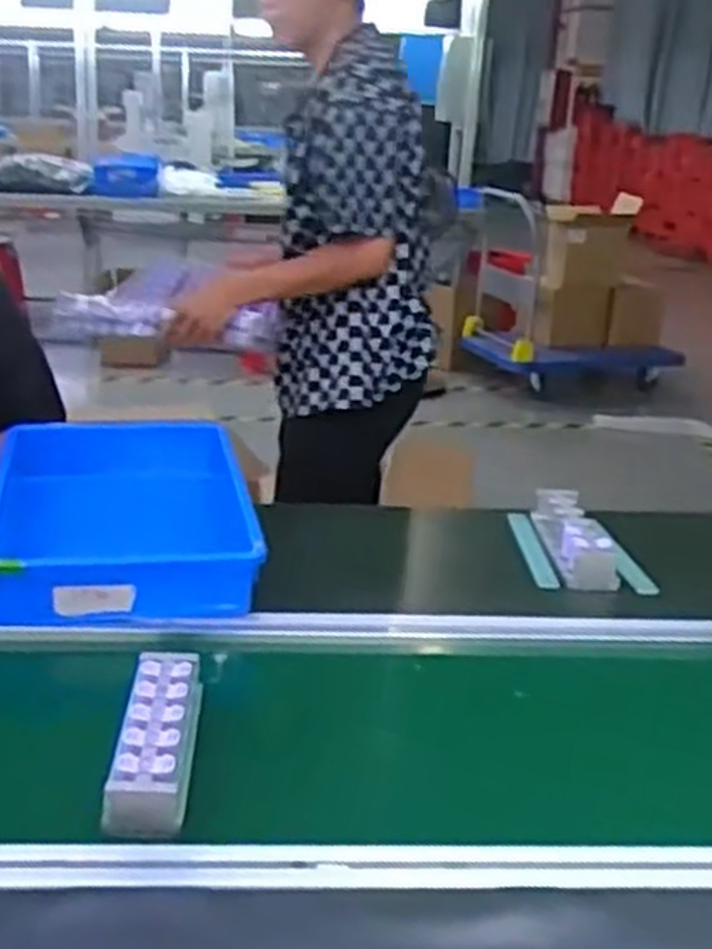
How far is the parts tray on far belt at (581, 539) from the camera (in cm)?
121.5
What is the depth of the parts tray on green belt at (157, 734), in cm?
82.4
